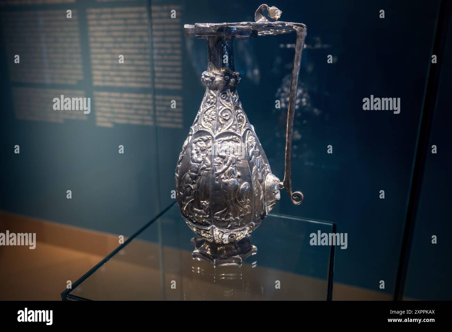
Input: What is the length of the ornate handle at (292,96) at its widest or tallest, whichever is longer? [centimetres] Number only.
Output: 32.5
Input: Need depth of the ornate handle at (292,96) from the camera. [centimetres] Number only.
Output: 79.3
